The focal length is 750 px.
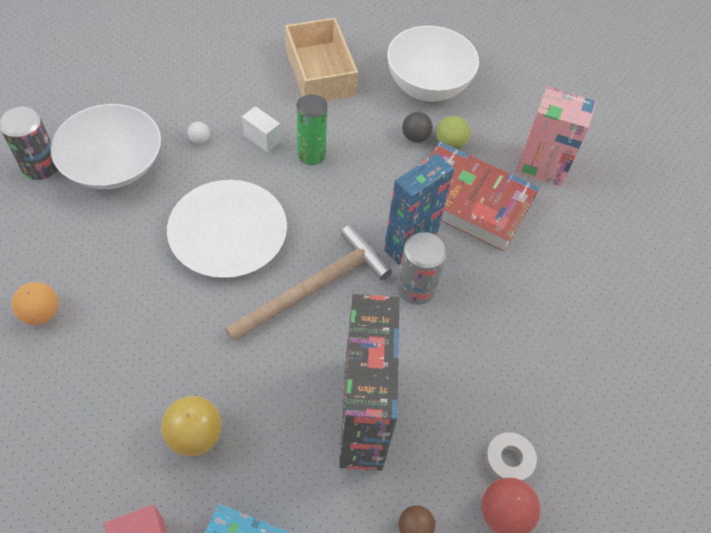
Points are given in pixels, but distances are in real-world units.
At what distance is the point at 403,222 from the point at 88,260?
0.53 meters

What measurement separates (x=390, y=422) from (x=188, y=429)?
0.960 ft

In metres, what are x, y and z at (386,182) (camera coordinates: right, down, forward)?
(0.056, -0.153, 1.360)

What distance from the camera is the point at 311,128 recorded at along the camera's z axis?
128.3 cm

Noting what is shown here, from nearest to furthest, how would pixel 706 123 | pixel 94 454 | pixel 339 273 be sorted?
1. pixel 94 454
2. pixel 339 273
3. pixel 706 123

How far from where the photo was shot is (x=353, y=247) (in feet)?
4.14

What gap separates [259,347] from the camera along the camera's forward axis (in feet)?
3.84

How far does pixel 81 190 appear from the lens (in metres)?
1.31

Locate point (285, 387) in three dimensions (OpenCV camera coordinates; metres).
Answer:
(-0.106, 0.185, 1.138)

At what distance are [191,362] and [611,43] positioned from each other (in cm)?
110.4

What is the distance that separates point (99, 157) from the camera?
53.09 inches

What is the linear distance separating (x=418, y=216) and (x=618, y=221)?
0.41 meters

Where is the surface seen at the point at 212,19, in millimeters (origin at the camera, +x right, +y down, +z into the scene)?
(-298, -516, 1564)

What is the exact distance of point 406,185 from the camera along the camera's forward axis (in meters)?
1.11

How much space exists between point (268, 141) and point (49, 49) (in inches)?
20.24

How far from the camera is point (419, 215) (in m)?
1.18

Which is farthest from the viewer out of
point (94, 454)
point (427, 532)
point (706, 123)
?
point (706, 123)

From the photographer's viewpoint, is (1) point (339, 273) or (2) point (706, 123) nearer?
(1) point (339, 273)

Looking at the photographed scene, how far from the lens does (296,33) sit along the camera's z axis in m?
1.50

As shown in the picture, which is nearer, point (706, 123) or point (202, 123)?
point (202, 123)

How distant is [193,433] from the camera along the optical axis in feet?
3.35

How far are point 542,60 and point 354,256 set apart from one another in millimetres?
648

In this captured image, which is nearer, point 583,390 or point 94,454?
point 94,454
